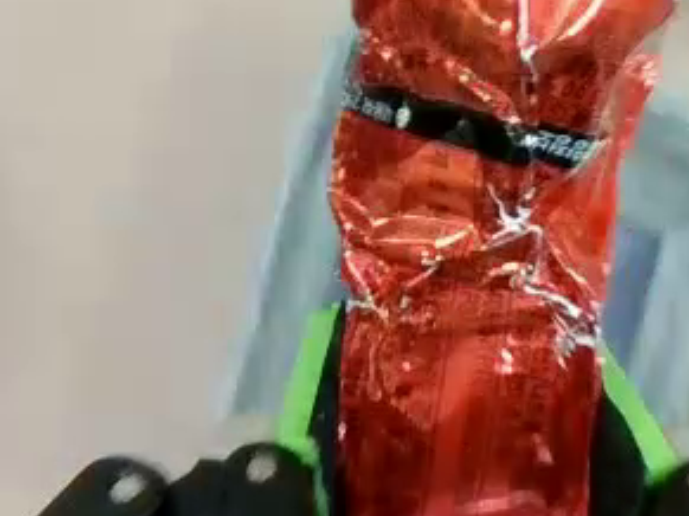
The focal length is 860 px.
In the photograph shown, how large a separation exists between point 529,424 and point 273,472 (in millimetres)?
40

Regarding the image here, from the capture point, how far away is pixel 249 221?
17.36 inches

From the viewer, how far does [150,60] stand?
0.44m

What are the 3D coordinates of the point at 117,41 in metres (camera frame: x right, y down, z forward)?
(-0.124, -0.115, 0.443)

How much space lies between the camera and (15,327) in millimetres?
444

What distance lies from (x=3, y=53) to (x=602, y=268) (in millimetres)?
410

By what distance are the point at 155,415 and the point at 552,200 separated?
1.184ft

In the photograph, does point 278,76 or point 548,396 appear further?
point 278,76

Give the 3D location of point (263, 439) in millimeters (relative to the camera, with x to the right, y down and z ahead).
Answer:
(-11, 25, 115)

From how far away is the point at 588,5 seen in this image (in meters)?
0.10

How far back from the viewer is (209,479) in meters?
0.11

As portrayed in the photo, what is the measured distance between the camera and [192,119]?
44.2 cm

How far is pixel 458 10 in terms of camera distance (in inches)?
4.20

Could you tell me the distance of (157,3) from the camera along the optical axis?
0.44 metres

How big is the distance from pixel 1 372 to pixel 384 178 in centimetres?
38.5

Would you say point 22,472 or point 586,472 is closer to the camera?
point 586,472

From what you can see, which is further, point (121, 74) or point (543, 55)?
point (121, 74)

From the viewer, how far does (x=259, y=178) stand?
44.1cm

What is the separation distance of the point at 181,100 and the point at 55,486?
22.1cm

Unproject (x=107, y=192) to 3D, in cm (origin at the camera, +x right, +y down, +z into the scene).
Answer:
(-12.6, -3.3, 44.3)

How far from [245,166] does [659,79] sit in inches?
8.96
